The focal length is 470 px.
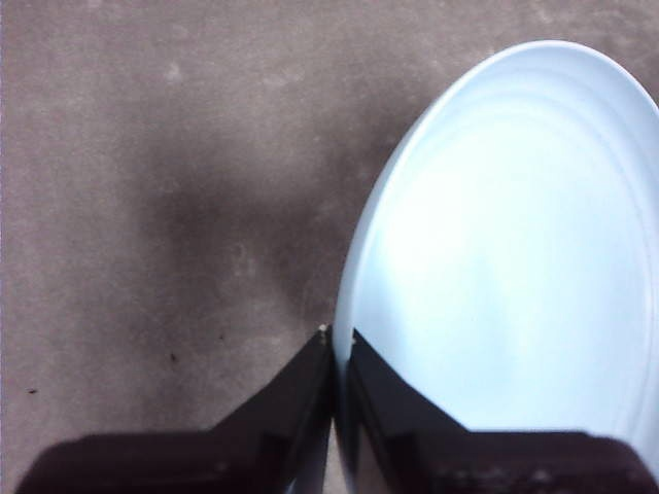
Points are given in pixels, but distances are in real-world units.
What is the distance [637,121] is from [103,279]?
0.290 metres

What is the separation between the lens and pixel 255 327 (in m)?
0.288

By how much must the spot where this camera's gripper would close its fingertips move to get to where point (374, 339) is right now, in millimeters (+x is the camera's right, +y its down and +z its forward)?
(12, 2, 17)

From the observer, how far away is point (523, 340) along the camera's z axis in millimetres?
190

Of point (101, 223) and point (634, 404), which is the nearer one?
point (634, 404)

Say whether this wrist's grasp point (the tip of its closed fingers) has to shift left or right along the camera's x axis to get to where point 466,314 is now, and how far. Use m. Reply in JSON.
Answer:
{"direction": "right", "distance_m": 0.049}

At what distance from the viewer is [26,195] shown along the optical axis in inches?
11.47

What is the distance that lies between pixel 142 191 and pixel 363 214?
22.7 centimetres

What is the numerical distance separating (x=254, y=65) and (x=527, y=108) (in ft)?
0.774

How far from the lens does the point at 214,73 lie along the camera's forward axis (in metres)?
0.345

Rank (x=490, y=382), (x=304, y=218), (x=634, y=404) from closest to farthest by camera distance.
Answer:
(x=490, y=382)
(x=634, y=404)
(x=304, y=218)

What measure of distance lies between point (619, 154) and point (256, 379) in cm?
22.1

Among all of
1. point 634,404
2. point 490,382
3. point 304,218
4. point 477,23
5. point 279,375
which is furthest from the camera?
point 477,23

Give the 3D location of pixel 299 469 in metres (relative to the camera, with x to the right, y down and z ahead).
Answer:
(-0.007, 0.038, 0.081)

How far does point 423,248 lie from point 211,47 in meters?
0.271

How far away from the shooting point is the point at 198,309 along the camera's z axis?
0.286 metres

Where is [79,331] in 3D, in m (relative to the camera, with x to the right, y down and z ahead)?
(-0.149, 0.049, 0.271)

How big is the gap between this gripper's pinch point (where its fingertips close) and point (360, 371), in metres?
0.031

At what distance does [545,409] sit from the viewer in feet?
0.630

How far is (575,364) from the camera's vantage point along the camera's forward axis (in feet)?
0.667

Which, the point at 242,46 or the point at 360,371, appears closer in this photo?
the point at 360,371

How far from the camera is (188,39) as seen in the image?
351 millimetres

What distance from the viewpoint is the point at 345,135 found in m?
0.346

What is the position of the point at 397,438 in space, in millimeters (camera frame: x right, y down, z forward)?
(8, 27, 65)

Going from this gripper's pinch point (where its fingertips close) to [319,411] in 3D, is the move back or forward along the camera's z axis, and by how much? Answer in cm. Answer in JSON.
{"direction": "back", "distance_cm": 3.3}
